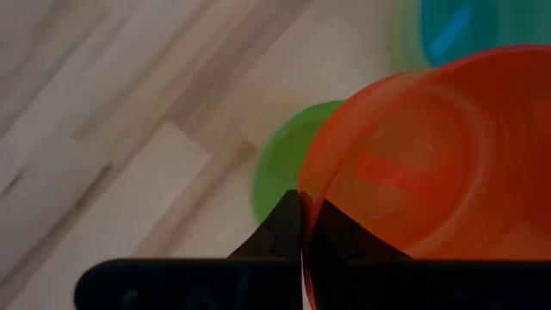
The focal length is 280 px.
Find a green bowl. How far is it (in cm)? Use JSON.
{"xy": [280, 163], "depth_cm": 22.0}
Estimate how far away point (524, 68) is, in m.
0.100
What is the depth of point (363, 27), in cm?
21.4
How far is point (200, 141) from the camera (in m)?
0.207
